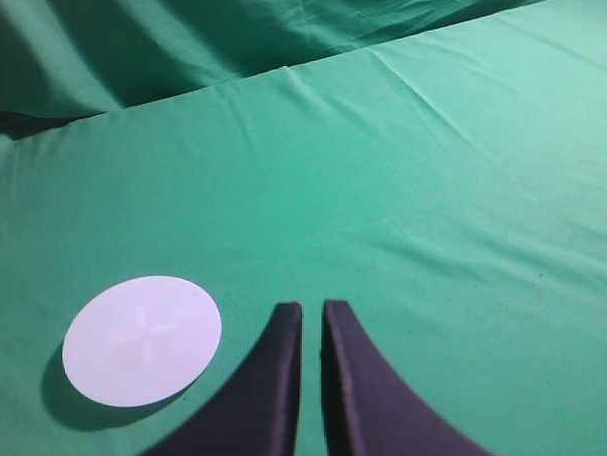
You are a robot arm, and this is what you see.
Estimate depth: the plate at x=141, y=340.
approximately 15.5 inches
From this vantage point, how far off is pixel x=187, y=209?
approximately 20.3 inches
Is pixel x=310, y=41 or is pixel x=361, y=374 the farther one from the camera?
pixel x=310, y=41
